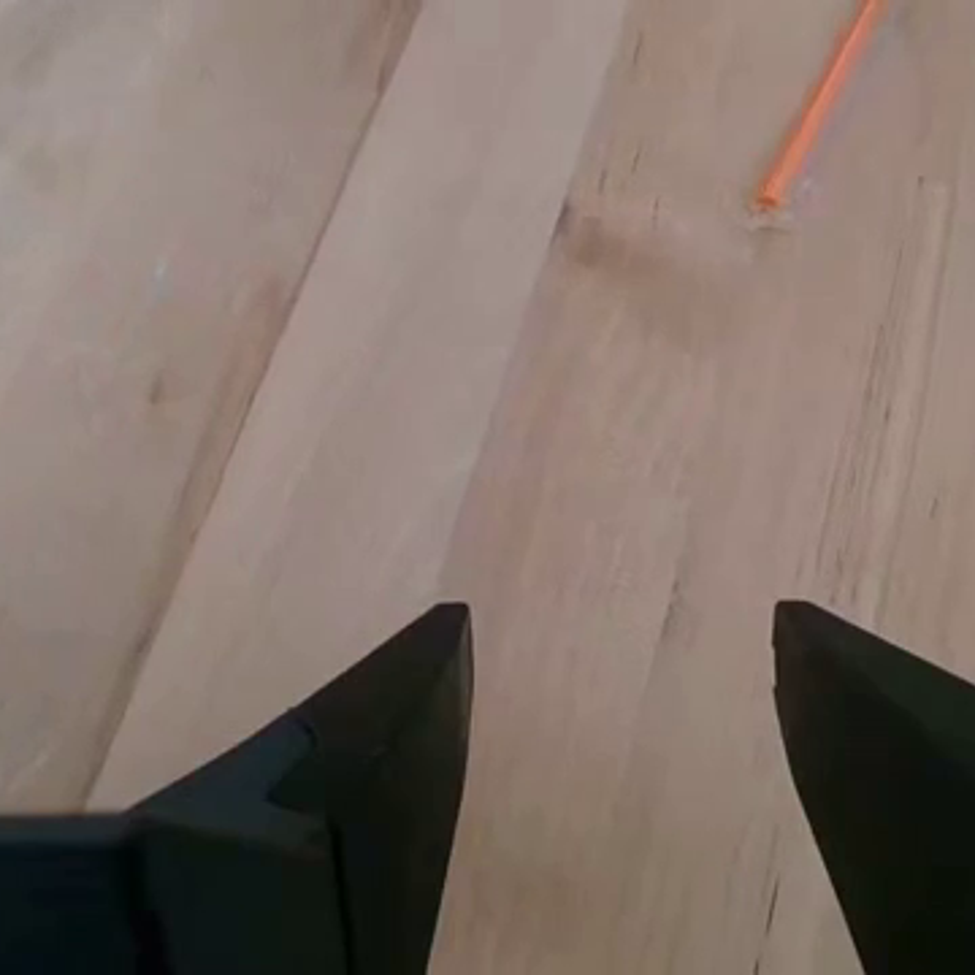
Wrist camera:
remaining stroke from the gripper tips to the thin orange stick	141 mm
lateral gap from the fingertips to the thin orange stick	right 53 mm
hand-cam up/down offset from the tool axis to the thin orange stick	up 65 mm
